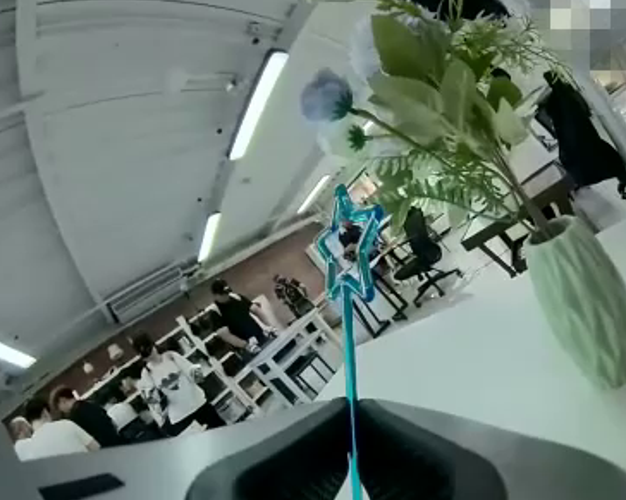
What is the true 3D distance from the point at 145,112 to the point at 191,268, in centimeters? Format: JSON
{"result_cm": 337.7}
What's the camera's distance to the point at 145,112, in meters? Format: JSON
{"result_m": 2.034}
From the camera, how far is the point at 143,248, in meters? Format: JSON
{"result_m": 3.756}
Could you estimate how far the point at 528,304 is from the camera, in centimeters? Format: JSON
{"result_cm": 27.4}
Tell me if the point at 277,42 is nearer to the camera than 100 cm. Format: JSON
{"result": false}
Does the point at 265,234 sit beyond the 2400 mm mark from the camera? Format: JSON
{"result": true}
